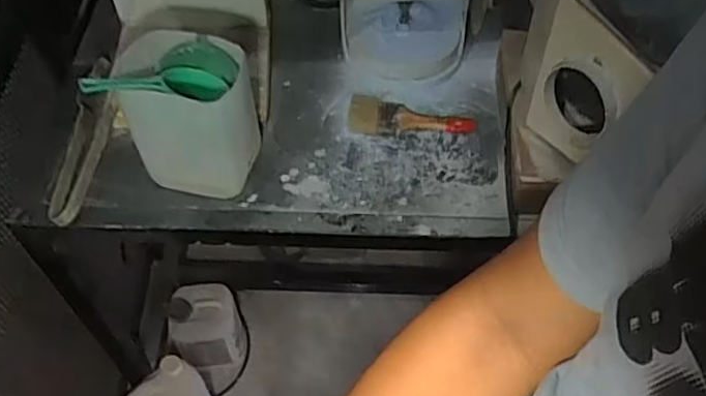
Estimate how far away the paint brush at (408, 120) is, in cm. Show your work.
Opposite edges: (349, 105), (475, 131)
Actual size across the view ≈ 20.8 cm
Size in pixels = √((475 − 349)² + (131 − 105)²) = 129 px
Focal length ≈ 640 px
Depth = focal length × actual size / size in pixels = 640 × 20.8 / 129 = 103.2 cm
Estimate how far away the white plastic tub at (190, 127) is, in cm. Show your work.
Opposite edges: (187, 31), (187, 194)
Actual size across the view ≈ 22.6 cm
Size in pixels = 194 − 31 = 163 px
Depth = focal length × actual size / size in pixels = 640 × 22.6 / 163 = 88.7 cm
